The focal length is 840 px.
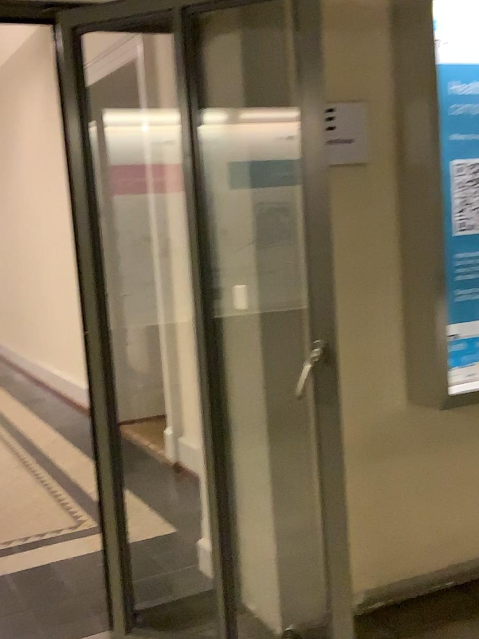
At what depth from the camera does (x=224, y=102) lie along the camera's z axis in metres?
2.80

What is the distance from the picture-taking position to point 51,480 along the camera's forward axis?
15.5 ft

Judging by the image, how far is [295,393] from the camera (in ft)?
9.21

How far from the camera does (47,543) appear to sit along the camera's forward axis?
384 centimetres

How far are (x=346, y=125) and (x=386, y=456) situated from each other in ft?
3.92

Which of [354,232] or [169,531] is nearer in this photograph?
[354,232]

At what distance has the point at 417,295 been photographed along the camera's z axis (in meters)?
3.00

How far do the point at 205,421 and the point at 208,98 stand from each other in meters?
1.08

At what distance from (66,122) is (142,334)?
7.27 feet

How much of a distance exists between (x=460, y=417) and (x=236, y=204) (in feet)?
4.00

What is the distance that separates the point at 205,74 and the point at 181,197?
593mm

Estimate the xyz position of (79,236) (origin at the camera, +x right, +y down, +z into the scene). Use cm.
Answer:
(-53, -28, 276)

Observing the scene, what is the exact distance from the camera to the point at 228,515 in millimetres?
2677

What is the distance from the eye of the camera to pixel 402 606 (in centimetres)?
307

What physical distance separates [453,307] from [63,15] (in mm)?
1697

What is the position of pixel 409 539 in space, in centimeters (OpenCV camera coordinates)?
(64, 83, 317)

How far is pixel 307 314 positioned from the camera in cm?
236

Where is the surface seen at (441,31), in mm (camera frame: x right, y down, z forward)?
(706, -1008, 2965)

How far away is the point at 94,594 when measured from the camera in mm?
3270
